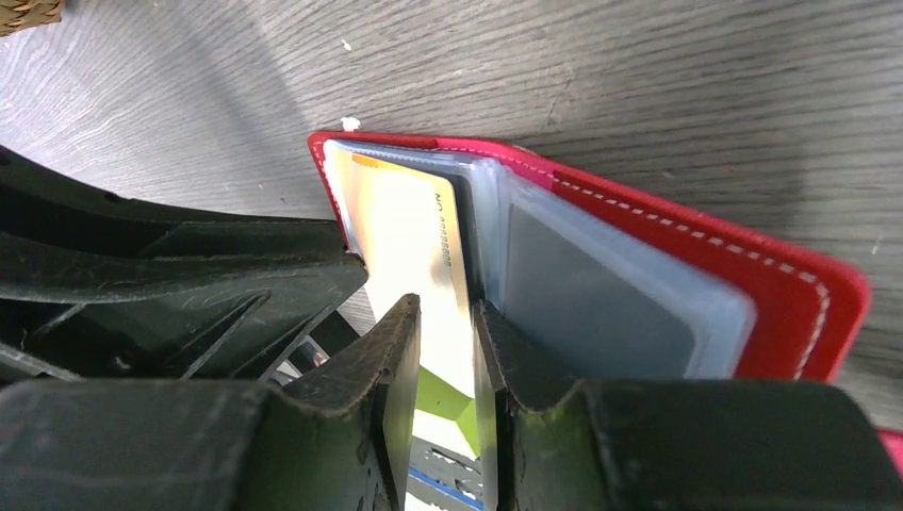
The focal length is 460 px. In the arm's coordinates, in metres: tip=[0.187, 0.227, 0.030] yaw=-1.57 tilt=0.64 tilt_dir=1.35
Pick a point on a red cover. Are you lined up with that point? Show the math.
Red cover: pixel (807, 290)
Spot straight below the gripper: (450, 303)
Offset right in the picture ≈ 0.078 m
Offset up in the picture ≈ 0.053 m
Picture right, in the arm's axes = (cos(yaw), sin(yaw)) = (cos(-1.57), sin(-1.57)) = (0.001, -1.000)
Picture up, in the arm's axes = (-sin(yaw), cos(yaw)) = (1.000, 0.001)
Move = offset right × picture right + offset up × picture up = 0.078 × (0.001, -1.000) + 0.053 × (1.000, 0.001) = (0.053, -0.078) m
Target = tip + move = (0.187, 0.227) + (0.053, -0.078) = (0.240, 0.149) m
Distance to move = √(0.053² + (-0.078)²) = 0.094 m
Lined up (within 0.02 m)? 0.094 ≥ 0.02, so no
